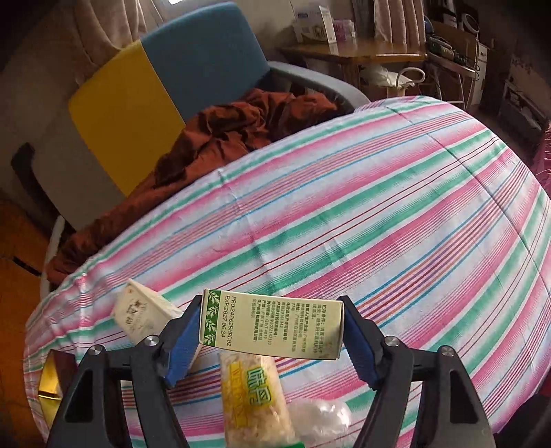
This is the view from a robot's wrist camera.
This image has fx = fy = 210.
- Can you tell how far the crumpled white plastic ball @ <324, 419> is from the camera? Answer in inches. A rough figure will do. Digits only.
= 4
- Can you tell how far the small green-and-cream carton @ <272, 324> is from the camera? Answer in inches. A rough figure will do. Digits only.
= 4
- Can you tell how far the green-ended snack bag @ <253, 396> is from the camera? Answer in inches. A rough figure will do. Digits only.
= 5
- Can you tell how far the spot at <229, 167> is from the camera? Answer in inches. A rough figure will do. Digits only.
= 12
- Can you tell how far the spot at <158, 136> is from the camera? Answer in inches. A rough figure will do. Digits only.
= 25
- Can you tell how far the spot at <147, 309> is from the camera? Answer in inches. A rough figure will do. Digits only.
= 7
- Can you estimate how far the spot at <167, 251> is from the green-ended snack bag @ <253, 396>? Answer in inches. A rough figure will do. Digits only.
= 8
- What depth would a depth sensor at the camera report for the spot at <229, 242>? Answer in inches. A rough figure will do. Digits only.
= 10
